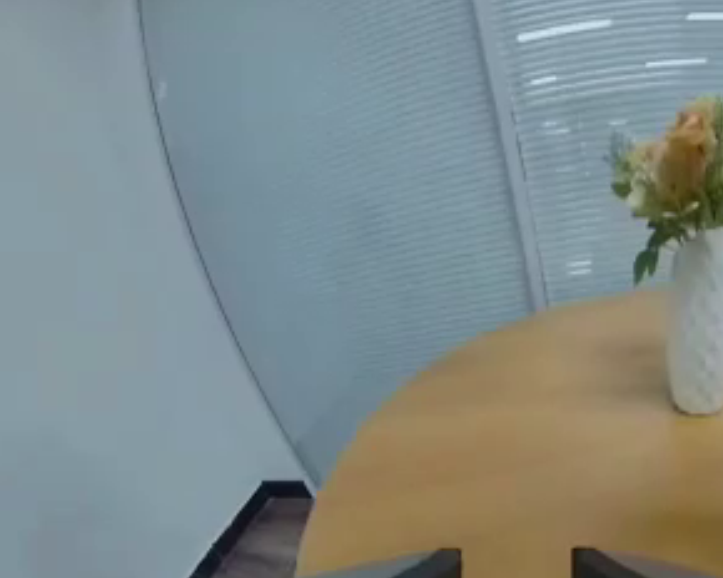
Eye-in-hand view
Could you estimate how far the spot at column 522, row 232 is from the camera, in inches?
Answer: about 34.5 inches
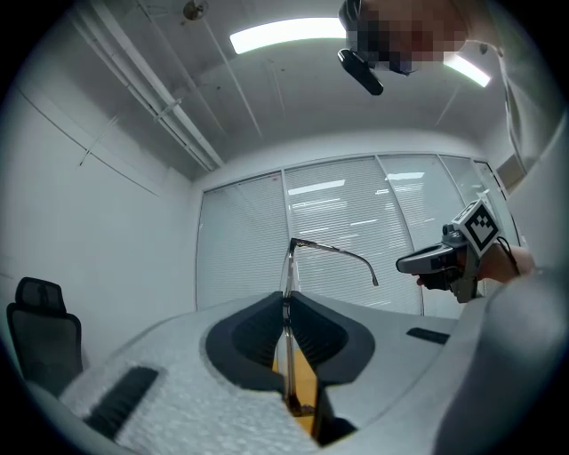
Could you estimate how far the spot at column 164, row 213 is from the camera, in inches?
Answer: about 47.1 inches
